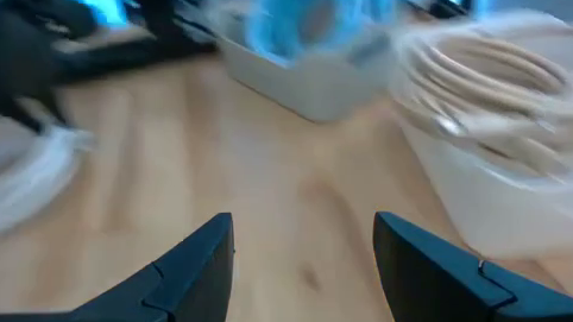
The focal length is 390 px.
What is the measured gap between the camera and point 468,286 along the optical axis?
0.219 ft

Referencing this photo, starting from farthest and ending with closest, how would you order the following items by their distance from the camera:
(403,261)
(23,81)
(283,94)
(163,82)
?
(163,82), (283,94), (23,81), (403,261)

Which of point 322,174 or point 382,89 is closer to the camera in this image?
point 322,174

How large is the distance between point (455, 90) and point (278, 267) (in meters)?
0.170

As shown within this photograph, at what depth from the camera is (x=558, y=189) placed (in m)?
0.204

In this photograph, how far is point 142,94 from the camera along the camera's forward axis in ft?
1.556

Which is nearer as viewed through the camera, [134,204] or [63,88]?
[134,204]

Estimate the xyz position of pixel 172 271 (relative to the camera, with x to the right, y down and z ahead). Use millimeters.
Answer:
(-21, 20, 69)

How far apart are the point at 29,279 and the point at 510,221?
0.339 meters

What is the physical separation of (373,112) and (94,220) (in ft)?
0.926

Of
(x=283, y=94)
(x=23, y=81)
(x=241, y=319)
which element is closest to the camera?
(x=241, y=319)

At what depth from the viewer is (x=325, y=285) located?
0.857ft

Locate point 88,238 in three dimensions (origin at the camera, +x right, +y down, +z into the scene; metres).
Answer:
(-0.164, 0.064, 0.313)

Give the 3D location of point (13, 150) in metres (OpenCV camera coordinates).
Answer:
(-0.298, -0.012, 0.411)

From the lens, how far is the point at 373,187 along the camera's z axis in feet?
1.055

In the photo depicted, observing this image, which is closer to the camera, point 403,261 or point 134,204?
point 403,261

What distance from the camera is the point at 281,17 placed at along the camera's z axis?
0.443 m

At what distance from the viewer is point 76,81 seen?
1.661ft

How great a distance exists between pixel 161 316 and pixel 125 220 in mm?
295

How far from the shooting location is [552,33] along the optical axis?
321 mm

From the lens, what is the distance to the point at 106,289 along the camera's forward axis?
0.276 meters

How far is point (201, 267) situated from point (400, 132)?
0.325 meters

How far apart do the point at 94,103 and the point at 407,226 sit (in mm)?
466
